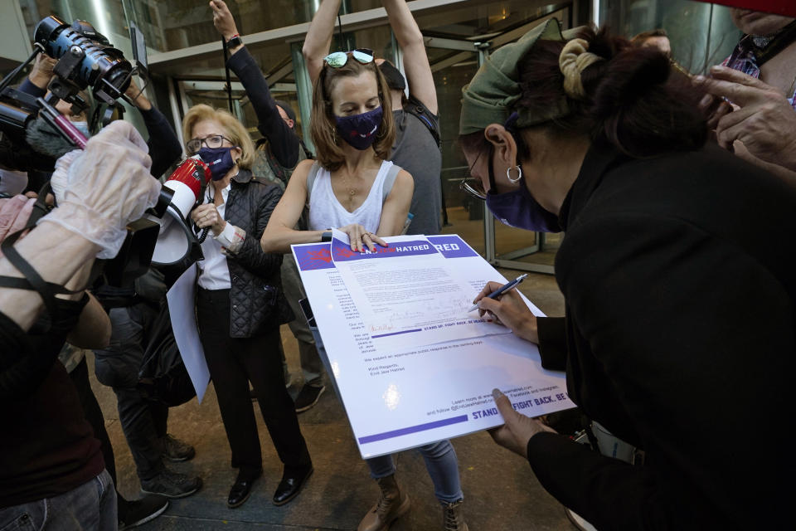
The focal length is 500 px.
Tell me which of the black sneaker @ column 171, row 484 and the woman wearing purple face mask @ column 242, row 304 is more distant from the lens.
the black sneaker

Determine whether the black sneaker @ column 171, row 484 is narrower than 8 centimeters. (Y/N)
N

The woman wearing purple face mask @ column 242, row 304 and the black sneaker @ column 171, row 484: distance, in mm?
about 968 millimeters

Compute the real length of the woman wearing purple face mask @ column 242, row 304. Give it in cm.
about 156.0 centimeters

